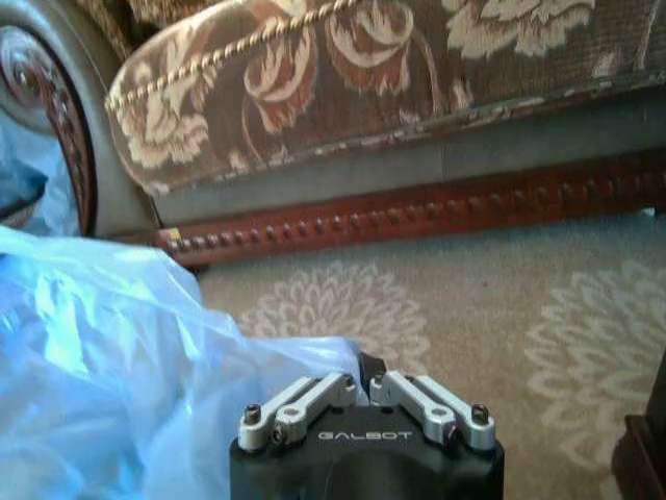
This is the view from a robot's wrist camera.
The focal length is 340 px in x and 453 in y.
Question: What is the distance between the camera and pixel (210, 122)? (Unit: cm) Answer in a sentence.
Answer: Seen from the camera, pixel (210, 122) lies at a depth of 60.4cm.

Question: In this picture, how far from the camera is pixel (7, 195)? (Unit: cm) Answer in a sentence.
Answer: Seen from the camera, pixel (7, 195) lies at a depth of 115.4cm.

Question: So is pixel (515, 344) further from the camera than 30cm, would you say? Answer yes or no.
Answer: yes

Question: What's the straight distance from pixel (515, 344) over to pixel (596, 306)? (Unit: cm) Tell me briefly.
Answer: A string stretched from pixel (515, 344) to pixel (596, 306) would measure 15.5cm.

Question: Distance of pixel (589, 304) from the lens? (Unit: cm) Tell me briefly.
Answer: Pixel (589, 304) is at a depth of 59.2cm.

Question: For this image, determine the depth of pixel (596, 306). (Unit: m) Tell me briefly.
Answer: The camera sees pixel (596, 306) at a depth of 0.585m.

